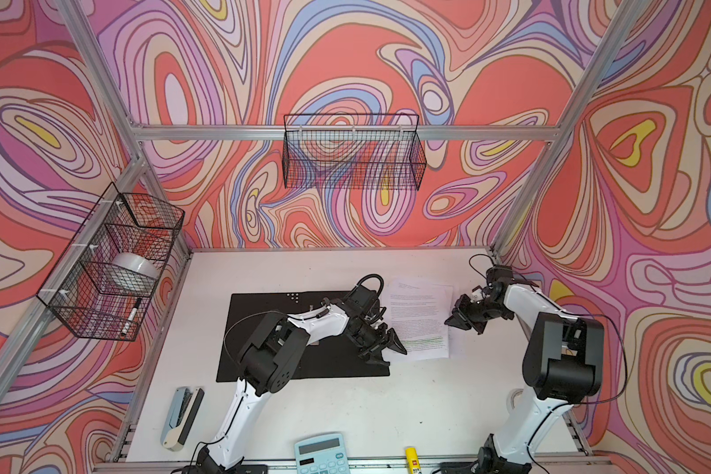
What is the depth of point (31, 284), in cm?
59.5
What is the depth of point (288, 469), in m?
0.772
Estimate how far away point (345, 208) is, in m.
1.157
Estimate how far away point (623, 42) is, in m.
0.754
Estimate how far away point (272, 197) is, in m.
1.107
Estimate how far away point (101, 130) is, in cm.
81.9
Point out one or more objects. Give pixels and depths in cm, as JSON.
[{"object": "teal calculator", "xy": [323, 465], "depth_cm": 75.0}, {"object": "white tape roll in basket", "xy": [131, 264], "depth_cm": 75.1}]
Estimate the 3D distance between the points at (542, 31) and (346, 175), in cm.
59.0
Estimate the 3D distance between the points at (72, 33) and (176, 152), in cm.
32.3
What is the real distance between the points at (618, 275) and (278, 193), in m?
0.953
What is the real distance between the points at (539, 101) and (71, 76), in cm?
116.1
